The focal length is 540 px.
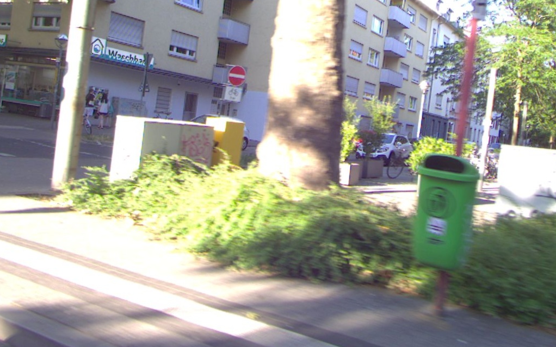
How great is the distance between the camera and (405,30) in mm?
49502

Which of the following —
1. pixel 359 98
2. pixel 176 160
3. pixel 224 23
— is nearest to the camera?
pixel 176 160

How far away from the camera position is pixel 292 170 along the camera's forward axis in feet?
16.6

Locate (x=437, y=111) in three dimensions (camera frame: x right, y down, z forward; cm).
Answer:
(1815, -686, 5983)

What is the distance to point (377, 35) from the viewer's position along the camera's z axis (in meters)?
44.7

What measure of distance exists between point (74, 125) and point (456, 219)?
6.34 m

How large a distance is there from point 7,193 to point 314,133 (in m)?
4.81

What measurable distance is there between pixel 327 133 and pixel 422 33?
5196 centimetres

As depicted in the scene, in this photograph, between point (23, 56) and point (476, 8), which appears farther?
point (23, 56)

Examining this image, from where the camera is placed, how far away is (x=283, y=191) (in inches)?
194

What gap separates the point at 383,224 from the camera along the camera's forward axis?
4918mm

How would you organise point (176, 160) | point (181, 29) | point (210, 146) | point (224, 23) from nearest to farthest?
1. point (176, 160)
2. point (210, 146)
3. point (181, 29)
4. point (224, 23)

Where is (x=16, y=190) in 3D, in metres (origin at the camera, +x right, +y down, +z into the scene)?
(-3.75, 0.22, 8.02)

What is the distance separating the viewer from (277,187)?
16.2 feet

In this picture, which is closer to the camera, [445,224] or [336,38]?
[445,224]

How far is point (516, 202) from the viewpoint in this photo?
6062 millimetres

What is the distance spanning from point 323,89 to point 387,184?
414 inches

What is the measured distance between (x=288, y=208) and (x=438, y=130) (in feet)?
198

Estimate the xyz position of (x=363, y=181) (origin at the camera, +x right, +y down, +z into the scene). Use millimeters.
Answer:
(2506, 218, 15518)

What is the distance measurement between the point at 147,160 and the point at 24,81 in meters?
31.3

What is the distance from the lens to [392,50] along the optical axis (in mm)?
46094

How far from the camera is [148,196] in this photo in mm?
6279

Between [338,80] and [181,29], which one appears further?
[181,29]
